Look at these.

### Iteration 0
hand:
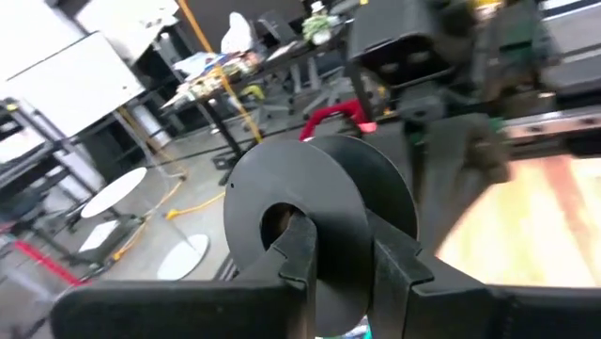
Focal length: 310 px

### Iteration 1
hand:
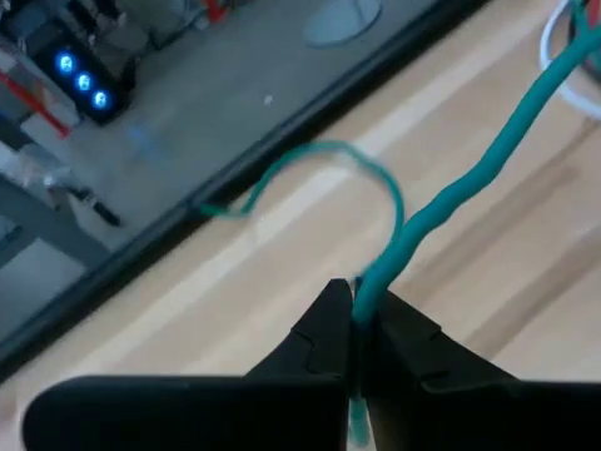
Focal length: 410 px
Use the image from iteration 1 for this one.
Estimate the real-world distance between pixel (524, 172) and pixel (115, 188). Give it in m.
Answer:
2.06
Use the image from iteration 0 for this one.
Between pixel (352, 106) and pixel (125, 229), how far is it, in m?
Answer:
2.41
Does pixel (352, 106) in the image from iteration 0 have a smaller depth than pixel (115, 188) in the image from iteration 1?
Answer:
No
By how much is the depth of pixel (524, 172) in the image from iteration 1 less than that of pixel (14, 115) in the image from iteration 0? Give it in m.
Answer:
2.18
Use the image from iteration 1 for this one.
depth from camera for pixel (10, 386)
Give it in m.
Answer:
0.30
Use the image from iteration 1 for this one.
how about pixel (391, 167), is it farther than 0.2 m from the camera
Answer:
Yes
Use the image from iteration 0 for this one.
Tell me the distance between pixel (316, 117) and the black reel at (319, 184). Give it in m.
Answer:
2.49
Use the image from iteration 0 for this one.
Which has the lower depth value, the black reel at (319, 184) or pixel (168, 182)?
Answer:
black reel at (319, 184)
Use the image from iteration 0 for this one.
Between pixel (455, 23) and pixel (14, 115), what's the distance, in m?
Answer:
3.30
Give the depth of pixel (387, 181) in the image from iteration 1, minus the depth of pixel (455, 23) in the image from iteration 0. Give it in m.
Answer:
0.11
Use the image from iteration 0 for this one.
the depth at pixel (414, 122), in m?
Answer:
0.18
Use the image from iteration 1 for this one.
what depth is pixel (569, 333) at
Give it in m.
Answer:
0.17
